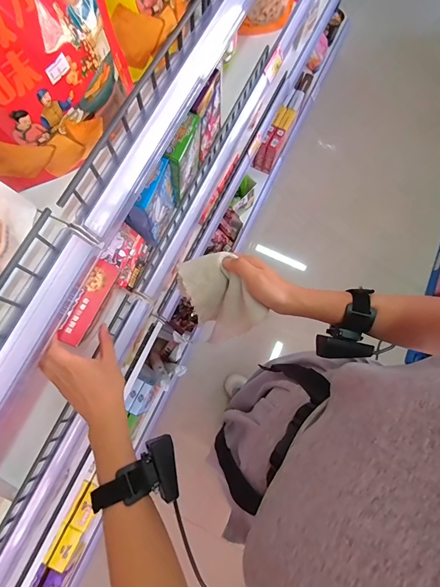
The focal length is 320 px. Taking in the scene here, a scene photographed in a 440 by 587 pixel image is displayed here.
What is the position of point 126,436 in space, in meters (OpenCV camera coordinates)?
(-0.107, 0.163, 0.363)

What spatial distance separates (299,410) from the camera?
39.3 centimetres

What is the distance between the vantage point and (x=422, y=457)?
20.7 cm

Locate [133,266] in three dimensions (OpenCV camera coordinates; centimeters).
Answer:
(-14.9, -4.6, 54.9)

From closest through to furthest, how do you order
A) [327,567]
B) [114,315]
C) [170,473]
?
[327,567]
[170,473]
[114,315]

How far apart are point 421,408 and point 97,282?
0.344 m

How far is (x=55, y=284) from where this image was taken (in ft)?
1.053

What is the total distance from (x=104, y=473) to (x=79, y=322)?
16.9 centimetres

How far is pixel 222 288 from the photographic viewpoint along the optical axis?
43.5 centimetres

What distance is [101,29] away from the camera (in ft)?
0.892

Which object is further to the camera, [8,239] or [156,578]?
[156,578]

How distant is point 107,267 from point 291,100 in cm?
122.1

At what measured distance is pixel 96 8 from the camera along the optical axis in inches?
10.33

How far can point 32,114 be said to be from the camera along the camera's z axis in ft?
0.816

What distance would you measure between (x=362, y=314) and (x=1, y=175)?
416 millimetres

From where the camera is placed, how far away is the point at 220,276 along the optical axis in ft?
1.392

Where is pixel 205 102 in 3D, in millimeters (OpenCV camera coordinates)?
(-24, -313, 520)

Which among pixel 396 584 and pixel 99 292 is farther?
pixel 99 292

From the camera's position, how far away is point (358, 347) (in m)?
0.421

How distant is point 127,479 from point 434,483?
0.281m

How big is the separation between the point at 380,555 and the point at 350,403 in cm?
12.9

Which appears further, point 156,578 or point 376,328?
point 376,328

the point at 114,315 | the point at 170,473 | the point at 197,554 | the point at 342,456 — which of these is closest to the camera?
the point at 342,456
